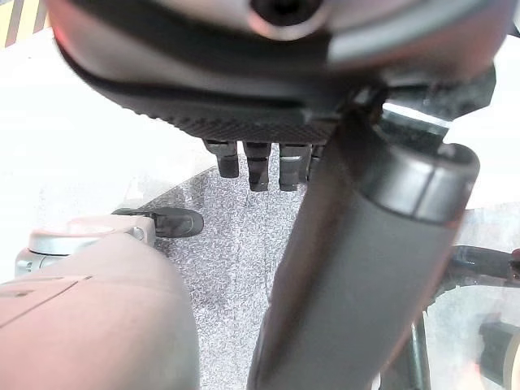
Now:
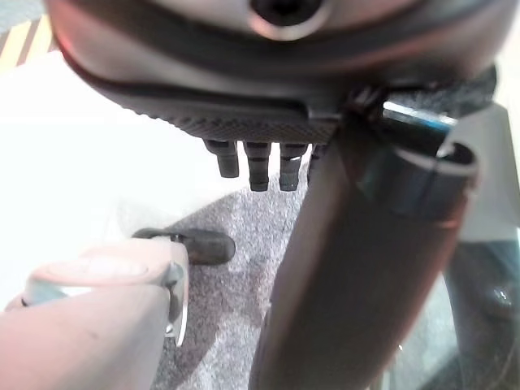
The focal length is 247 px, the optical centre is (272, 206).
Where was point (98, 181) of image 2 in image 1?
[72, 167]
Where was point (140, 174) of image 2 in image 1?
[111, 159]
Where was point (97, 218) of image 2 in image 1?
[74, 202]
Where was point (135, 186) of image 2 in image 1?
[107, 171]
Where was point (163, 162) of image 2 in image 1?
[132, 148]
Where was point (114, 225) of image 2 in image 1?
[92, 207]
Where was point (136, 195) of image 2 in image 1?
[109, 179]
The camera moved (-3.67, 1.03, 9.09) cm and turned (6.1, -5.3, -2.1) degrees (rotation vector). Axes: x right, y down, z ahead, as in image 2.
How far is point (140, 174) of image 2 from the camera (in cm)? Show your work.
Match in image 1: (111, 159)
Lens distortion: small
Without the rotation = (111, 159) rotated by (-6.1, 5.3, 2.1) degrees = (145, 183)
Shift in y = 183 - 174 = 9 px, too small to triangulate
Depth by eye ≈ 52.8 cm
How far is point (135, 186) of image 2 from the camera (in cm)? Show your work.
Match in image 1: (107, 171)
Lens distortion: small
Without the rotation = (107, 171) rotated by (-6.1, 5.3, 2.1) degrees = (140, 193)
Shift in y = 193 - 186 = 7 px, too small to triangulate
Depth by eye ≈ 52.4 cm
